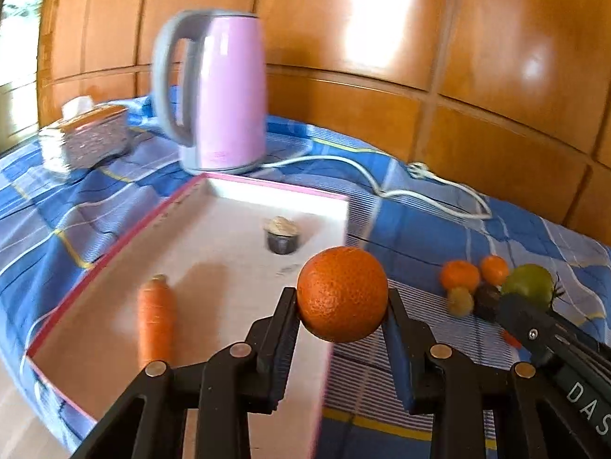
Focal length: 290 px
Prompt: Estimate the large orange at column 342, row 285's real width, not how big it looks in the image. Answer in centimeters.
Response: About 3.4 cm, judging by the image.

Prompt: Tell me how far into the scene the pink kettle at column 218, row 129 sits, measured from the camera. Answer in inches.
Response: Around 14.2 in.

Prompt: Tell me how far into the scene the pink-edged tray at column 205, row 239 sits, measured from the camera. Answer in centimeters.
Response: Depth: 27.1 cm.

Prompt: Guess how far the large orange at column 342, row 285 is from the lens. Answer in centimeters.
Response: Around 10.1 cm.

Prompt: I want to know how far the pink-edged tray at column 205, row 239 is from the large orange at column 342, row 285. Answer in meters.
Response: Estimated: 0.219 m.

